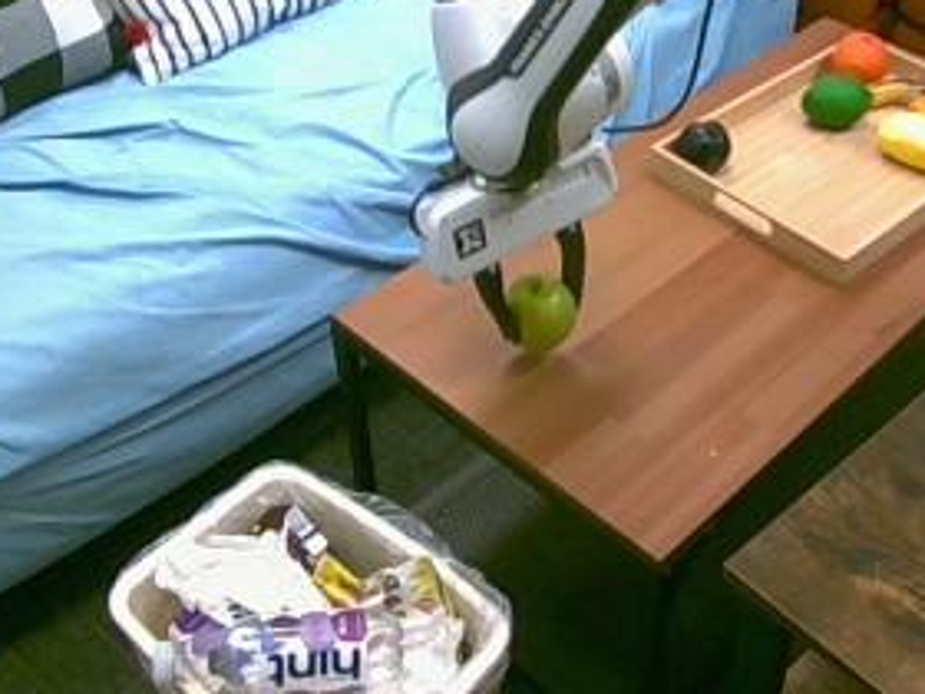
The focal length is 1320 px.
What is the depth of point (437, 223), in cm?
115.6
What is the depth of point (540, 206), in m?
1.22
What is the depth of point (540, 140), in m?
1.01
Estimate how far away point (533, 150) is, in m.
1.01
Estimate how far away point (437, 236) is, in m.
1.16
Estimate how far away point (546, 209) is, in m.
1.22
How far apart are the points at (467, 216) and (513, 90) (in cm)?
21.0
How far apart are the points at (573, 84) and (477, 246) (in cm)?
26.2
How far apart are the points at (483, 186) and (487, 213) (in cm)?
2.6
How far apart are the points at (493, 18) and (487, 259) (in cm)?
23.1
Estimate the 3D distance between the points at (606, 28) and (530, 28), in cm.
6.2
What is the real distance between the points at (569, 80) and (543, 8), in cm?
5.8
